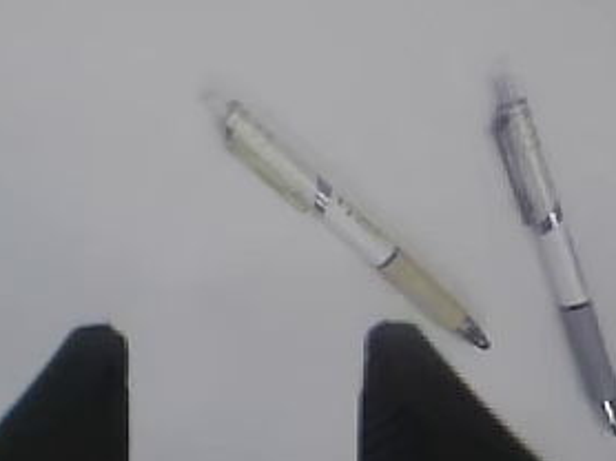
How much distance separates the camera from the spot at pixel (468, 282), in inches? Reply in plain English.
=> The camera is separated from the spot at pixel (468, 282) by 17.3 inches.
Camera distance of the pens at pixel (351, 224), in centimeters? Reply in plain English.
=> From where the picture was taken, the pens at pixel (351, 224) is about 41.6 centimeters away.
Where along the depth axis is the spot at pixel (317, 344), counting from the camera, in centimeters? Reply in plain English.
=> The camera sees the spot at pixel (317, 344) at a depth of 42.1 centimeters.
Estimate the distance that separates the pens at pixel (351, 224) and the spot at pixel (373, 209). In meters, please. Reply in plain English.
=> As the crow flies, the pens at pixel (351, 224) to the spot at pixel (373, 209) is 0.015 meters.
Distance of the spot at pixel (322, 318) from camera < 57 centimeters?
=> yes
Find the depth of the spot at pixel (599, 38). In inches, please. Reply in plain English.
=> Along the camera's viewing axis, the spot at pixel (599, 38) is 17.8 inches out.
